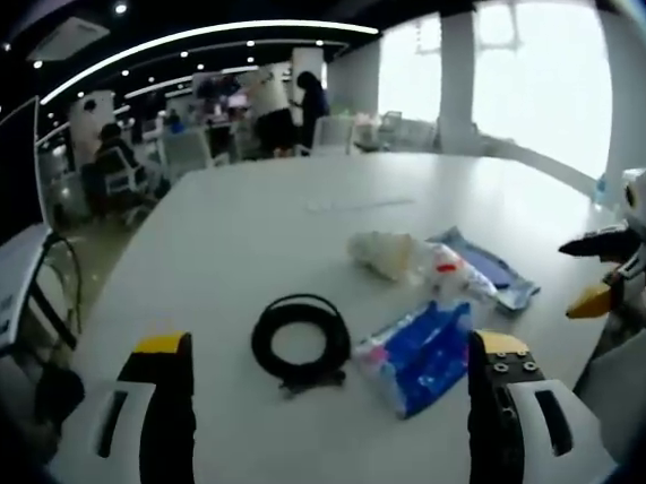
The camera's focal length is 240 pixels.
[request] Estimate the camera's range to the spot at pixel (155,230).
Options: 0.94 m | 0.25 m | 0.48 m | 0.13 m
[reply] 0.48 m
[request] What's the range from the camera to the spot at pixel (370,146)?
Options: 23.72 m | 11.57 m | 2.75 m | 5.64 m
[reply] 2.75 m
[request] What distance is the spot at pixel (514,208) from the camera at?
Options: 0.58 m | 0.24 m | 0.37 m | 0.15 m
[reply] 0.58 m
